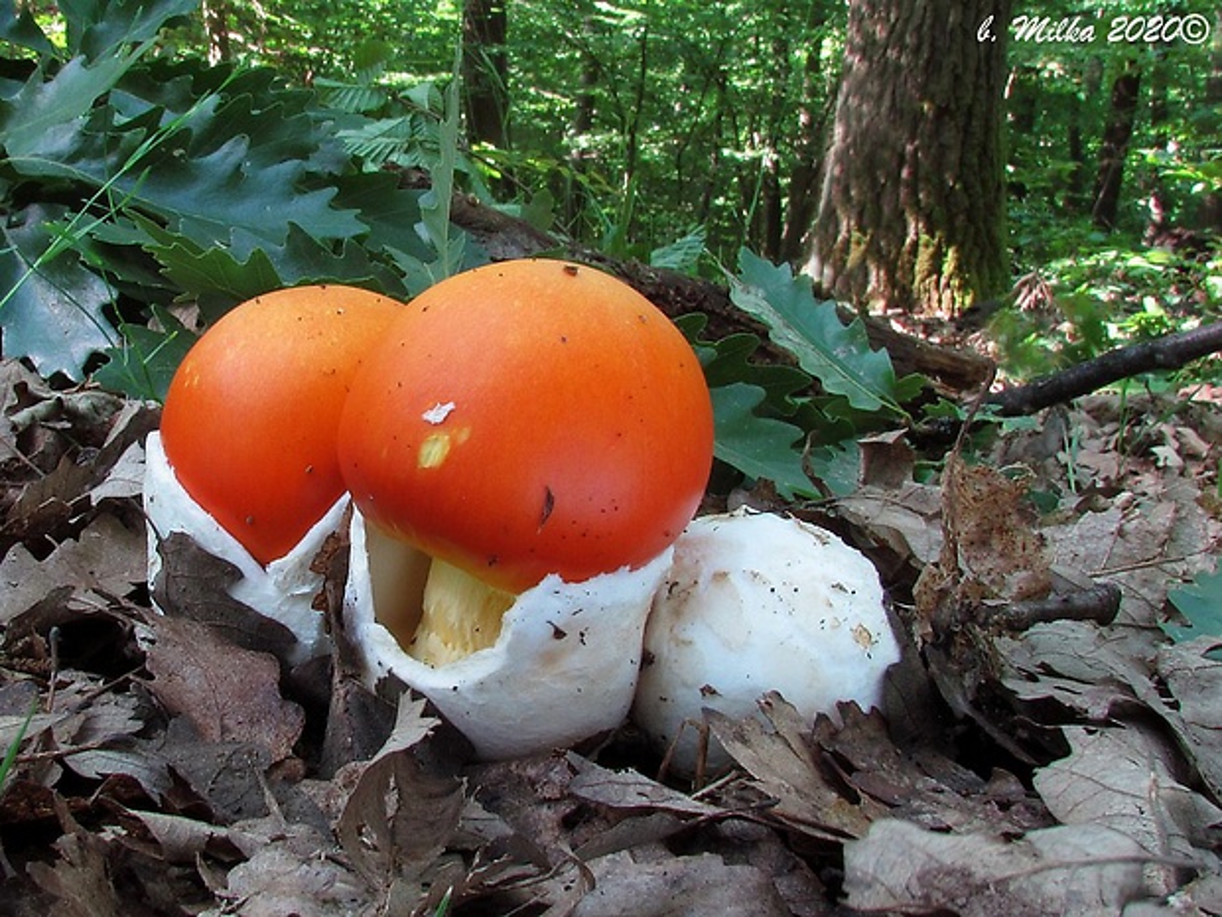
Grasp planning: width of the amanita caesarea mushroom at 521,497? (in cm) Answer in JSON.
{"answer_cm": 7.0}

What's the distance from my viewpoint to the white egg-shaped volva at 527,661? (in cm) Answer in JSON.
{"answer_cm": 31.9}

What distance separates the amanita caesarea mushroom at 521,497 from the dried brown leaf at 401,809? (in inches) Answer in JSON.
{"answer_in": 2.5}

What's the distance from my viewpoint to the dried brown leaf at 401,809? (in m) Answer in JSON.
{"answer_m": 0.296}

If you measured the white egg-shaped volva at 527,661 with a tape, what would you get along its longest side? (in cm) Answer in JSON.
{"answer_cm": 6.2}

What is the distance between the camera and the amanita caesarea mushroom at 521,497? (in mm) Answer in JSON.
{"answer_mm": 302}

